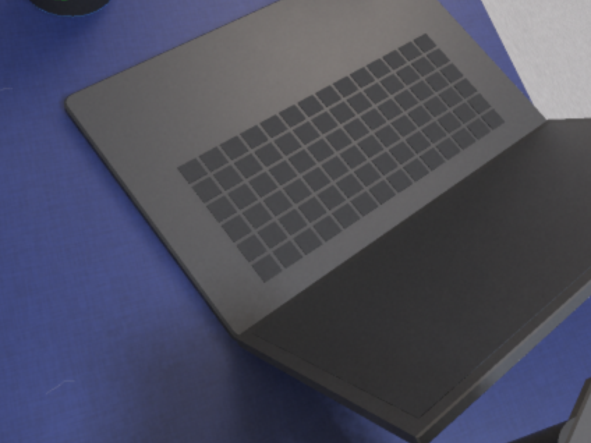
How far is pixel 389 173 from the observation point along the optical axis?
0.596 m

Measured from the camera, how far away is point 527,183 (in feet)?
1.760

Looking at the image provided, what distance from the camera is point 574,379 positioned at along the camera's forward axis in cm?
55.9

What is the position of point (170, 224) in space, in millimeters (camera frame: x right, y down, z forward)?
(-89, 2, 550)

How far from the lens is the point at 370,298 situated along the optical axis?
482 mm

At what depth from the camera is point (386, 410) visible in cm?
36.6

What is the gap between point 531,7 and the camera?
1765 millimetres

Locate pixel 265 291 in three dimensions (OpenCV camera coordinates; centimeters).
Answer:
(-2.1, 5.0, 54.0)

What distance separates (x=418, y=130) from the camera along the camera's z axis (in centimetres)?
61.8

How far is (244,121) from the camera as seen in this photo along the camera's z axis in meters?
0.595

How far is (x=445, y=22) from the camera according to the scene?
673mm
